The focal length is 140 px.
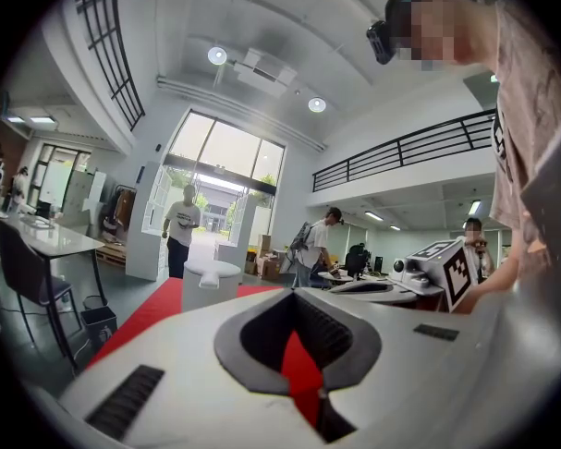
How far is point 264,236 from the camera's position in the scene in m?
3.397

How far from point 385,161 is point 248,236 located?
3.433 meters

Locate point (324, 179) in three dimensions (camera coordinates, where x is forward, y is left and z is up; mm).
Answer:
(4095, -1382, 1402)

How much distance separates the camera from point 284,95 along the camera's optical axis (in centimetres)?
320.9

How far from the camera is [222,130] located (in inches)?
135.18

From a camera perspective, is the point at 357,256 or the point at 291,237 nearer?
the point at 357,256

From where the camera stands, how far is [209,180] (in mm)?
3505

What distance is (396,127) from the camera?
7.253 ft

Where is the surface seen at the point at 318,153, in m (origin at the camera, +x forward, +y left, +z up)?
(4.704, -1.397, 2.628)

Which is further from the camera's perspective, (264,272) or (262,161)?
(262,161)

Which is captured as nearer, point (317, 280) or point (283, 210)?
point (317, 280)

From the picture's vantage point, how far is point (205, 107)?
9.334 ft

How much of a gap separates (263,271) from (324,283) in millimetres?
1410

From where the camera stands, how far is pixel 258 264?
3.195m

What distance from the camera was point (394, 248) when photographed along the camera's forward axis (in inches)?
197.12

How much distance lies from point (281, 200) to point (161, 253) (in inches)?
124.42

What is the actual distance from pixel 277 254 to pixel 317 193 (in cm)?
226.0
